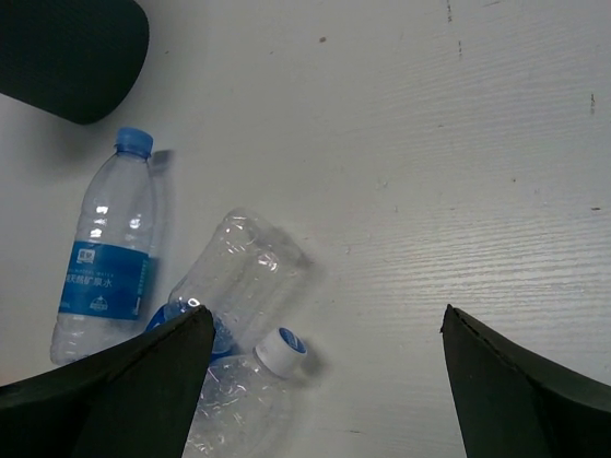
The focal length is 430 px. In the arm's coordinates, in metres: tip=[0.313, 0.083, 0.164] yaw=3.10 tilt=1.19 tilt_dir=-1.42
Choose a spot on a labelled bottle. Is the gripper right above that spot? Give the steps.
Labelled bottle: pixel (108, 262)
Going straight down, the gripper lands at: (439, 347)
Offset right in the image ≈ -0.274 m
Offset up in the image ≈ 0.078 m
Image right, in the arm's axes = (cos(yaw), sin(yaw)) = (cos(3.10), sin(3.10)) = (-0.999, 0.042)
Image up, in the arm's axes = (-sin(yaw), cos(yaw)) = (-0.042, -0.999)
Move = offset right × image right + offset up × image up = -0.274 × (-0.999, 0.042) + 0.078 × (-0.042, -0.999) = (0.270, -0.089) m
New position = tip + move = (0.313, 0.083) + (0.270, -0.089) = (0.583, -0.006) m
Distance to move = √(0.270² + (-0.089)²) = 0.284 m
Lined up (within 0.02 m)? 0.284 ≥ 0.02, so no
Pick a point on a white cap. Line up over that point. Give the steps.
White cap: pixel (281, 350)
Going straight down, the gripper lands at: (439, 347)
Offset right in the image ≈ -0.098 m
Offset up in the image ≈ -0.001 m
Image right, in the arm's axes = (cos(yaw), sin(yaw)) = (cos(3.10), sin(3.10)) = (-0.999, 0.042)
Image up, in the arm's axes = (-sin(yaw), cos(yaw)) = (-0.042, -0.999)
Move = offset right × image right + offset up × image up = -0.098 × (-0.999, 0.042) + (-0.001) × (-0.042, -0.999) = (0.098, -0.003) m
New position = tip + move = (0.313, 0.083) + (0.098, -0.003) = (0.411, 0.080) m
Distance to move = √(0.098² + (-0.003)²) = 0.098 m
Already lined up (within 0.02 m)? 0.098 ≥ 0.02, so no
